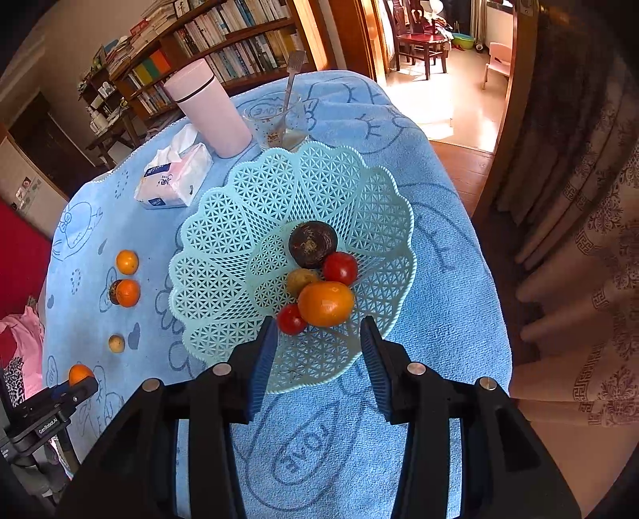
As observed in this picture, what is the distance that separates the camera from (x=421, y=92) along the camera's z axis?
1.558 m

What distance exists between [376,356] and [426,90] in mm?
2276

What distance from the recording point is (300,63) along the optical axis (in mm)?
225

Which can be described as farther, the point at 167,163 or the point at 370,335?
the point at 167,163

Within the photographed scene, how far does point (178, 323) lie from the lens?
0.241 metres

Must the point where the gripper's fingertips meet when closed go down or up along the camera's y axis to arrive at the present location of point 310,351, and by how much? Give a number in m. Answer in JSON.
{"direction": "down", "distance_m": 0.030}

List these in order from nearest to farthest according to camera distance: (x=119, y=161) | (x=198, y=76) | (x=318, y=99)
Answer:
(x=198, y=76)
(x=318, y=99)
(x=119, y=161)

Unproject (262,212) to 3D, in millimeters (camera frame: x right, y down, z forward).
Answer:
(-58, -52, 254)

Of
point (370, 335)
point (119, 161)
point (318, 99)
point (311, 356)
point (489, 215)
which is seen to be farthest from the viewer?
point (119, 161)

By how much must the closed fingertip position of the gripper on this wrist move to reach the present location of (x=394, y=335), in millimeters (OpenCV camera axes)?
(58, 19, 46)

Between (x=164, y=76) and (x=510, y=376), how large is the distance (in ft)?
6.392

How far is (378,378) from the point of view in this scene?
0.271 feet

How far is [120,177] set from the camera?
426mm

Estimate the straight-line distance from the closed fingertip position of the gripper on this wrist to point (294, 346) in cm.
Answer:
6.9

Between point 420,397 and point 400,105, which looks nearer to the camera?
point 420,397

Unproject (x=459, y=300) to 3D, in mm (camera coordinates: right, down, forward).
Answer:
(105, 28, 156)

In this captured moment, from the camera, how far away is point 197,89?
0.224 meters

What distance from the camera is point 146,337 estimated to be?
0.810 ft

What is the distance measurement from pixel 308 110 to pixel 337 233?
0.230 meters

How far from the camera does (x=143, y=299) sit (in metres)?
0.272

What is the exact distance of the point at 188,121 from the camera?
398 millimetres

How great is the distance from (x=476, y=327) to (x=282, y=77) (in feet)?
4.066

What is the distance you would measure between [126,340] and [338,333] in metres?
0.298

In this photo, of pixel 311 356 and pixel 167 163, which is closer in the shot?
pixel 311 356

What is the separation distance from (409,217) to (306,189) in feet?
0.391

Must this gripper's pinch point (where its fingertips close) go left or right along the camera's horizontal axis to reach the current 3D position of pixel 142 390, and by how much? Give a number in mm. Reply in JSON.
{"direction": "left", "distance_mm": 61}

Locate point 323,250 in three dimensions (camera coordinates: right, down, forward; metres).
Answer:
(0.006, -0.009, 0.205)
